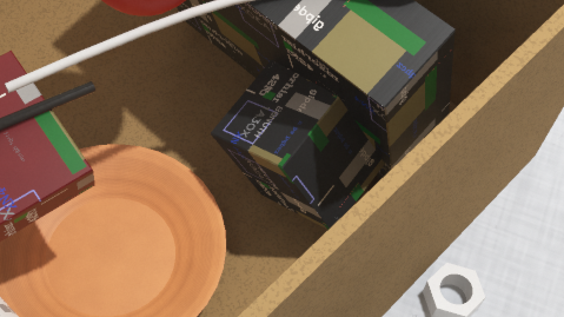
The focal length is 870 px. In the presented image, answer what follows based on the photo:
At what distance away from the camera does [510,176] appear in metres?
0.586

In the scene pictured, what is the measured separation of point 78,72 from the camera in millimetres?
633

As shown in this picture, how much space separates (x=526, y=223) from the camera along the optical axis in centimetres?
59.0

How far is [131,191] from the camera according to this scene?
0.577 meters

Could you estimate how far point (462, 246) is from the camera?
0.579 meters

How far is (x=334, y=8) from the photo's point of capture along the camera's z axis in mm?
477

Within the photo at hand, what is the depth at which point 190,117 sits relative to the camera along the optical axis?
0.617m

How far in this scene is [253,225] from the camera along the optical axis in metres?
0.576
